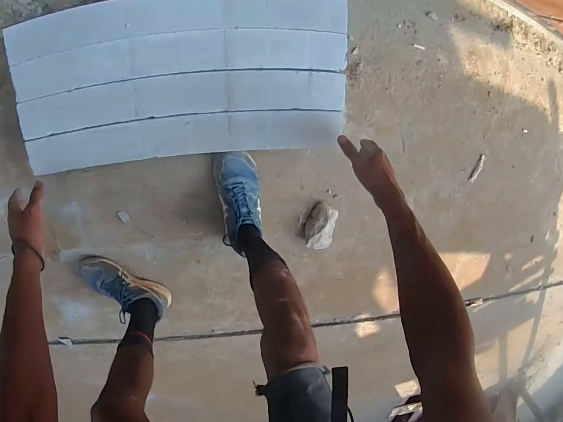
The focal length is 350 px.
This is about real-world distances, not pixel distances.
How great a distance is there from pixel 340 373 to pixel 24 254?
1.511 ft

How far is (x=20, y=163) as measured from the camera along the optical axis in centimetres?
68.9

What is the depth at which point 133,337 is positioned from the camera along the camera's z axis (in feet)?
2.406

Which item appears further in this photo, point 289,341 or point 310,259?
point 310,259

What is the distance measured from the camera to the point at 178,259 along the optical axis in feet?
3.108

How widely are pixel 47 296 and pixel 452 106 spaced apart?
1.351 meters

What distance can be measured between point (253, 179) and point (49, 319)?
0.791 metres

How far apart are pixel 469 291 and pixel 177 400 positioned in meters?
1.345

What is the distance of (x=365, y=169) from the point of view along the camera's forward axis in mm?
525

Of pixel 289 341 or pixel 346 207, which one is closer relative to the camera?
pixel 289 341

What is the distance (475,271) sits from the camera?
1259 millimetres

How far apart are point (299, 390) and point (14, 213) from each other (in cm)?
48.3

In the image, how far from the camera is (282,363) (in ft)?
1.560

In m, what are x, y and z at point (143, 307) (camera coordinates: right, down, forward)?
(-0.357, 0.249, 0.834)

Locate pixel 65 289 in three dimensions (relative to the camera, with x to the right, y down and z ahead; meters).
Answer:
(-0.648, 0.225, 0.891)

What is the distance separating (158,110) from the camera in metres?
0.559

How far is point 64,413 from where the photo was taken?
1.490 metres

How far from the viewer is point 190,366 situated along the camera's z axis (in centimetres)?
119.6

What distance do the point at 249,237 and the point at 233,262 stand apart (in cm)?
22.2

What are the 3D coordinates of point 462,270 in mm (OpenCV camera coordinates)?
(724, 198, 1238)
